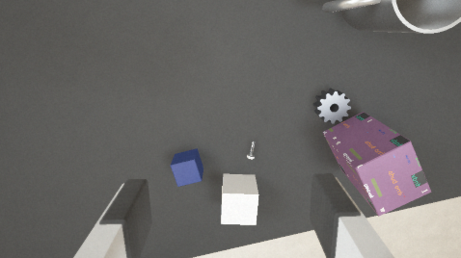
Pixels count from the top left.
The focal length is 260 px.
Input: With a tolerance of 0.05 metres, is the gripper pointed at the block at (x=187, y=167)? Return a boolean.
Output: False
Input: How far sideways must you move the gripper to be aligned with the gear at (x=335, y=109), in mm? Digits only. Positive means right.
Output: 133
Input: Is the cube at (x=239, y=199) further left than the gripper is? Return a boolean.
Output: False
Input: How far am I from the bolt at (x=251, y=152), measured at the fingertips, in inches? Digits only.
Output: 8.7
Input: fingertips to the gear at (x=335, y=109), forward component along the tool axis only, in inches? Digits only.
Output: 7.9
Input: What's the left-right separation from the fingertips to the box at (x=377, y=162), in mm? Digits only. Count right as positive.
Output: 145
